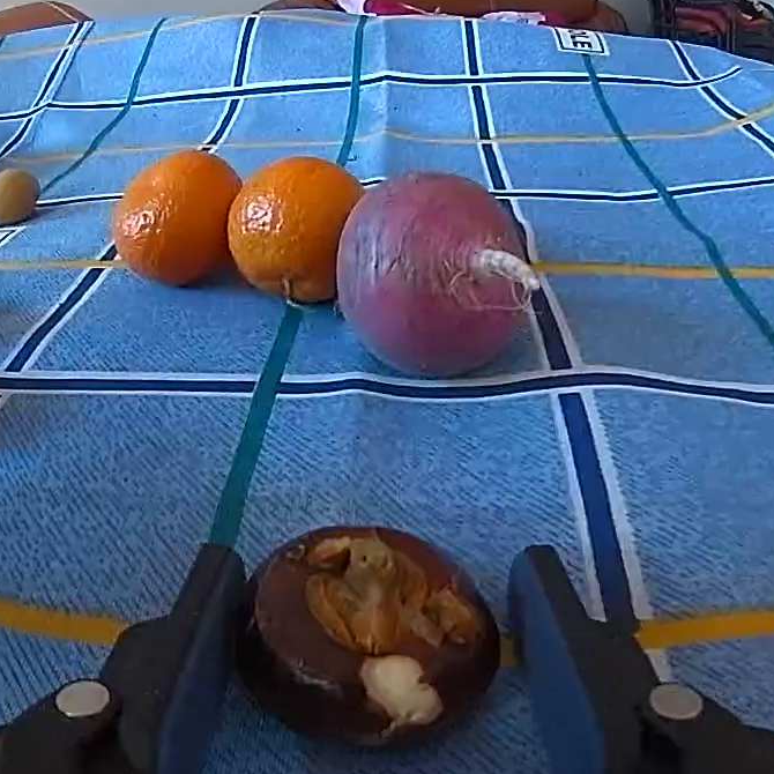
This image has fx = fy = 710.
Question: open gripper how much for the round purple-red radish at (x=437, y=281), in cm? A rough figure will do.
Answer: 5 cm

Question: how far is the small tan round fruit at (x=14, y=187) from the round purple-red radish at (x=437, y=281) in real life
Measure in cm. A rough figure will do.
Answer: 23 cm

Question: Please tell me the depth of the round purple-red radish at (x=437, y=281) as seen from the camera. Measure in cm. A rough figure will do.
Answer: 16 cm

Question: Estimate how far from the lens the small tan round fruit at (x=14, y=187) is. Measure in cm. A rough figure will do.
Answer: 29 cm

